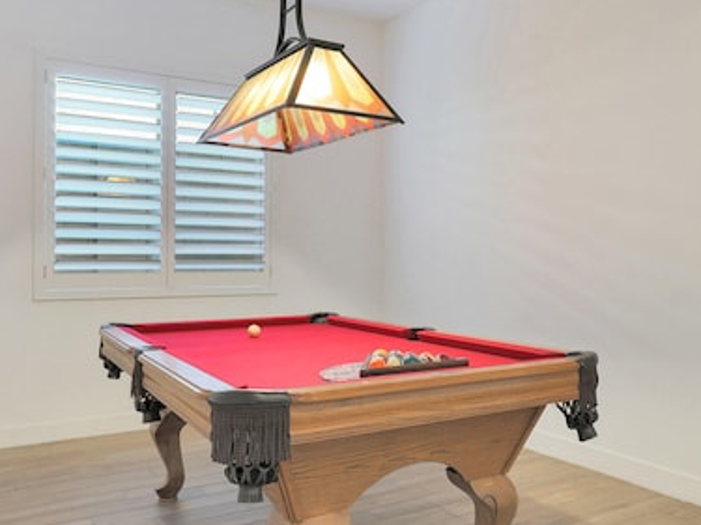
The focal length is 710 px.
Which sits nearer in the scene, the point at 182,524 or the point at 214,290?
the point at 182,524

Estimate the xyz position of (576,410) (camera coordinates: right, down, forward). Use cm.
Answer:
(72, 47, 218)

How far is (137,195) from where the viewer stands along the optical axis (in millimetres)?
4744

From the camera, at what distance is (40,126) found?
14.9 feet

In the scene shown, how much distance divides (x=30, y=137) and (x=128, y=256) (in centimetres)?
90

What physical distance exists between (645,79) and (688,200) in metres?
0.68

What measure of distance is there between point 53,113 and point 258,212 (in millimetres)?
1412

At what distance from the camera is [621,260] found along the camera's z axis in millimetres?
3506

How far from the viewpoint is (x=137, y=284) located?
15.7ft

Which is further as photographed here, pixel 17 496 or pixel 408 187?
pixel 408 187

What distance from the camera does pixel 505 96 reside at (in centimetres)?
432

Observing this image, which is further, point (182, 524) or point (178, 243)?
point (178, 243)

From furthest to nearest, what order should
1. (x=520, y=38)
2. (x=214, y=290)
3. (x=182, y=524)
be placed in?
(x=214, y=290) → (x=520, y=38) → (x=182, y=524)

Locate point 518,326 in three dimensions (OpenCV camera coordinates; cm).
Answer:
(102, 39, 421)

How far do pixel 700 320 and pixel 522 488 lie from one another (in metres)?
1.19

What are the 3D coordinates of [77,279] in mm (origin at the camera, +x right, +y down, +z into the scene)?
(-1651, 99, 4627)

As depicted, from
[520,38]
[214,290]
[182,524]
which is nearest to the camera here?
[182,524]

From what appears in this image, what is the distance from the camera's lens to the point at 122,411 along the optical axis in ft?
15.6

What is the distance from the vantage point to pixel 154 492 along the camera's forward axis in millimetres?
3521

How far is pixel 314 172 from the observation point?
5.40m

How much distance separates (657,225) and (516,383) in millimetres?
1704

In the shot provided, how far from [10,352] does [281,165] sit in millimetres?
2078

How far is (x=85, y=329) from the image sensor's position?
4.65 metres
